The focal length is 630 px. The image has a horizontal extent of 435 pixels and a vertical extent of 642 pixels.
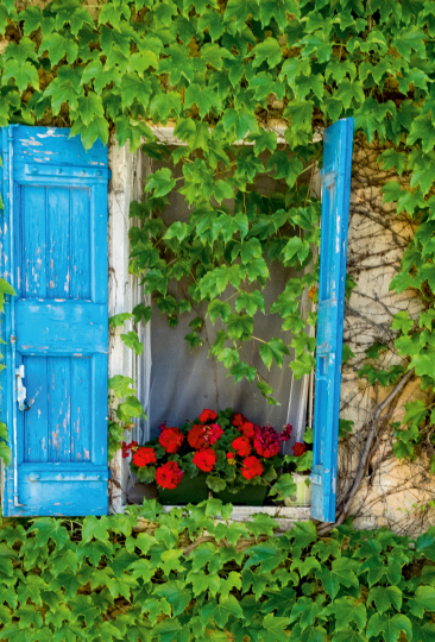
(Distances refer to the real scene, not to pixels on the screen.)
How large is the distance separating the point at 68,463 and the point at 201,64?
6.45 ft

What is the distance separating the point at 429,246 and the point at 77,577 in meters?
2.30

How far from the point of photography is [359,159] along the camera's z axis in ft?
10.4

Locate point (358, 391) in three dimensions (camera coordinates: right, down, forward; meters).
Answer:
(0.71, 0.35, 3.25)

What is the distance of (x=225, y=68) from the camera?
113 inches

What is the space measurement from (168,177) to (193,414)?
1301mm

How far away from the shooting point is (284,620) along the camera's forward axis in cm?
306

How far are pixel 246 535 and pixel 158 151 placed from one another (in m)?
1.95

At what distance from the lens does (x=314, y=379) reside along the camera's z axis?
3312mm

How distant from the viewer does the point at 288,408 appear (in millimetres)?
3452

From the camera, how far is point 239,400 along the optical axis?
3.46 metres

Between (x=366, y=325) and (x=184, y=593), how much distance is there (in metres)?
1.55

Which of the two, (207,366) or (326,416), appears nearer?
(326,416)

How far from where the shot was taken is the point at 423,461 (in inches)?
130

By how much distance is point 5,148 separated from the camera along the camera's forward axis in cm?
287

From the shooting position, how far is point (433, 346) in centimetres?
313

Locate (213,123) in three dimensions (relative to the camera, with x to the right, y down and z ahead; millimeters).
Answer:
(-20, -971, 3055)

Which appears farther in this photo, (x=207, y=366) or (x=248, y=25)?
(x=207, y=366)

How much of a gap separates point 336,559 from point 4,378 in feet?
5.87

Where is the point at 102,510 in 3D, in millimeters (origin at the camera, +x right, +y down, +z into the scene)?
(-550, 902, 3063)
